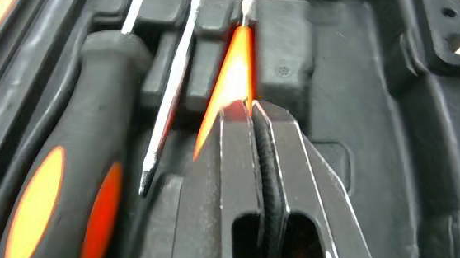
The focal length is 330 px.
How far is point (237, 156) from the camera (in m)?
0.066
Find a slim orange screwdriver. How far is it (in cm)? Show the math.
Location: (235, 83)
Edge pixels: (218, 77), (254, 88)
Size in the image = √((254 − 218)² + (88 − 77)²) = 38 px
Physical size ≈ 1.3 cm
Depth = focal length × physical size ÷ size in the image = 330 × 1.3 ÷ 38 = 11.3 cm
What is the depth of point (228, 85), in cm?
10.6
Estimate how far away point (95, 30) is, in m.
0.128
